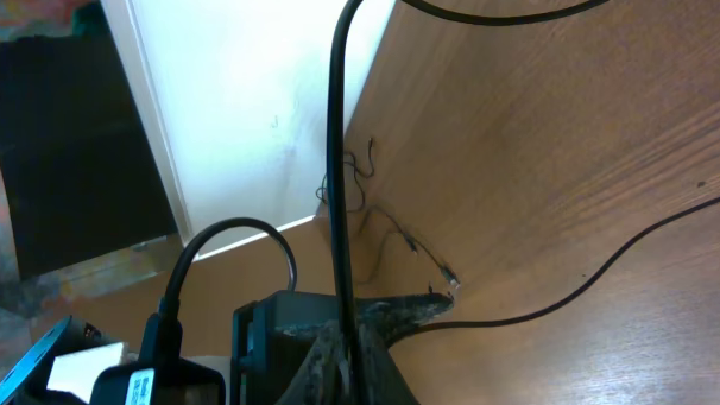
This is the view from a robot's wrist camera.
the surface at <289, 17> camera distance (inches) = 20.9
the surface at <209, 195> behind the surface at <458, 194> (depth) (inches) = 9.5
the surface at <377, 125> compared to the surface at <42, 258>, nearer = surface at <377, 125>
